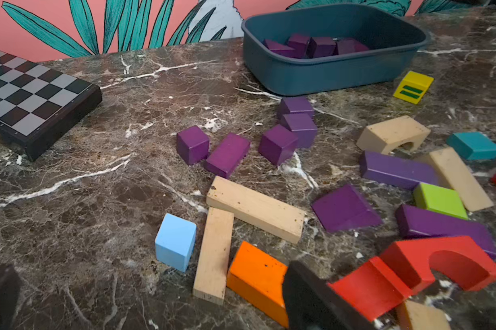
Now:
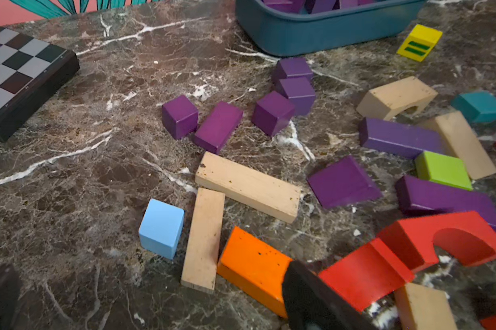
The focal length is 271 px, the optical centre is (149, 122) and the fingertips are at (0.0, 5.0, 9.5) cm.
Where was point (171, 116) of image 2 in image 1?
[184, 143]
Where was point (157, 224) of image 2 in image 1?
[171, 234]
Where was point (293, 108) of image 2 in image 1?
[296, 139]
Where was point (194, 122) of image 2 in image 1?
[205, 150]
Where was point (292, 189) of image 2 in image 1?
[296, 212]
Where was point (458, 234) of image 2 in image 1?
[453, 257]
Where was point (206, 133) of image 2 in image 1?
[216, 160]
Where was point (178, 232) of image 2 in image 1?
[190, 246]
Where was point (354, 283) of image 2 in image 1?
[357, 300]
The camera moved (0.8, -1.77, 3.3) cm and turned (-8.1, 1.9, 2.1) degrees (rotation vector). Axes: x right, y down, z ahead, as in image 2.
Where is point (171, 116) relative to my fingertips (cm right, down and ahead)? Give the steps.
Match in image 1: (184, 143)
Lens distortion: small, but non-square pixels can throw off triangulation
Depth ≈ 28.5 cm
Right of the camera = (x − centre x) × depth / focal length = (171 − 149) × 28.5 / 271 = 2.3 cm
Down from the camera = (y − centre y) × depth / focal length = (116 − 122) × 28.5 / 271 = -0.6 cm
From the fingertips = (right, down, depth) − fingertips = (2.3, -0.6, 28.5) − (0.0, 5.0, 9.5) = (2.3, -5.6, 19.0) cm
Is that point where the fingertips would close? no
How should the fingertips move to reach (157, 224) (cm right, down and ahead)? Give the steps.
Match in image 1: (171, 234)
Lens distortion: small
Corrected for the turn = (171, 234) rotated by (8.1, -1.9, -2.1) degrees = (164, 190)
Shift in y = 190 − 224 = -34 px
Pixels from centre = 190 − 122 = 68 px
Depth = (focal length × move down − pixels from centre × move ahead) / shift = (271 × (-1.77) − 68 × 3.3) / (-34) = (-479.67 − 224.4) / (-34) = -704.07 / (-34) = 20.7 cm
Right of the camera ≈ 0.7 cm
Down from the camera ≈ 7.3 cm
From the fingertips = (right, down, depth) − fingertips = (0.7, 7.3, 20.7) − (0.0, 5.0, 9.5) = (0.7, 2.3, 11.2) cm
Is that point where the fingertips would close? no
